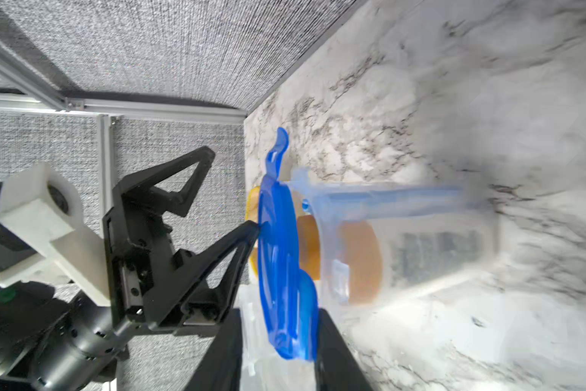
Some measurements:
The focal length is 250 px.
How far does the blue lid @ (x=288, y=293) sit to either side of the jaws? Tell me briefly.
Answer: Maybe 0.3 centimetres to the right.
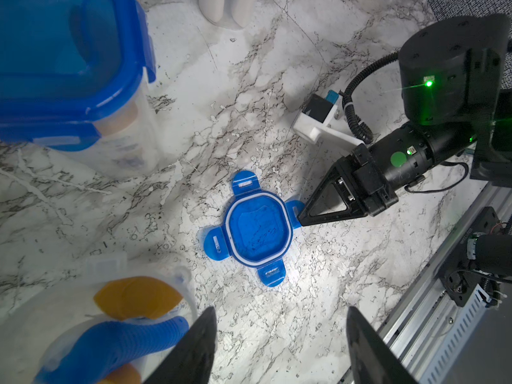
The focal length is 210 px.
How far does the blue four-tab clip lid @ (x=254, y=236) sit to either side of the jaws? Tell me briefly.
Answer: Maybe 2.6 centimetres to the left.
